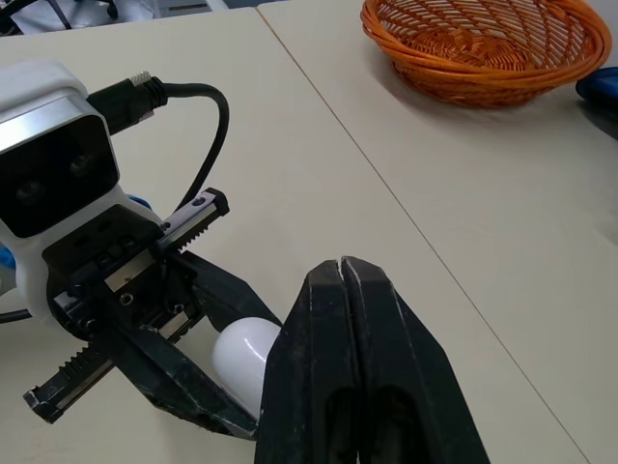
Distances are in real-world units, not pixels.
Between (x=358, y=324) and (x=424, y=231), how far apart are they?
0.285 metres

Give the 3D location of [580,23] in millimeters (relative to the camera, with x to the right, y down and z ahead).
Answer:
(331, -257, 462)

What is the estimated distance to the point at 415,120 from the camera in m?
0.438

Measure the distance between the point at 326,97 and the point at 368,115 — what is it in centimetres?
5.9

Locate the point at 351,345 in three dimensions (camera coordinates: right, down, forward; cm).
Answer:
(0.7, 2.0, 6.4)

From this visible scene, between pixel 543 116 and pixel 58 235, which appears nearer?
pixel 58 235

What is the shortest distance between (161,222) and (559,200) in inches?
14.84

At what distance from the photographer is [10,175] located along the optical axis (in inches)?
4.40

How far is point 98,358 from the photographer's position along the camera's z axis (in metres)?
0.152

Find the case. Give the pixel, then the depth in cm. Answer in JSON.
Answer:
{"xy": [243, 348], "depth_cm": 10.8}

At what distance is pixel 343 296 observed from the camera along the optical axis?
0.076 meters

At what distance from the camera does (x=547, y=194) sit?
0.376 m

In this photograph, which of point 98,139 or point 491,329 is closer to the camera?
point 98,139

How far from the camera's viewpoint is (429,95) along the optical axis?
0.461m

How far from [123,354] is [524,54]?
590mm

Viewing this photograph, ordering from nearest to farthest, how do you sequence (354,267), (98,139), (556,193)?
(354,267) < (98,139) < (556,193)

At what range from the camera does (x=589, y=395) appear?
0.259 m

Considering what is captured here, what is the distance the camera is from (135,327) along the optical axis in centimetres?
13.4
